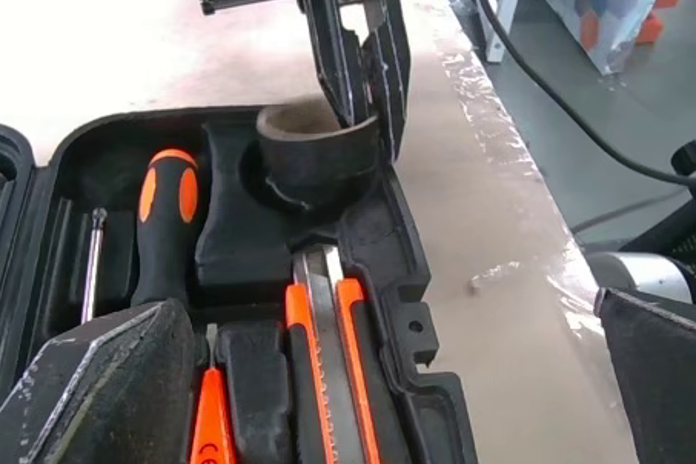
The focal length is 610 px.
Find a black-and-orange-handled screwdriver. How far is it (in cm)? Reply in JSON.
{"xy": [168, 229], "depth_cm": 22.8}
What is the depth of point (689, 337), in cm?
7.6
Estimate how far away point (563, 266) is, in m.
0.258
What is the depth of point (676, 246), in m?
0.593
